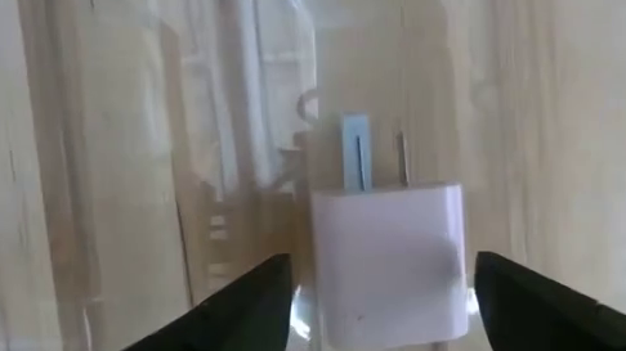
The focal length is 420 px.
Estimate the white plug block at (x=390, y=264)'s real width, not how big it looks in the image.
I'd put it at 4.2 cm.
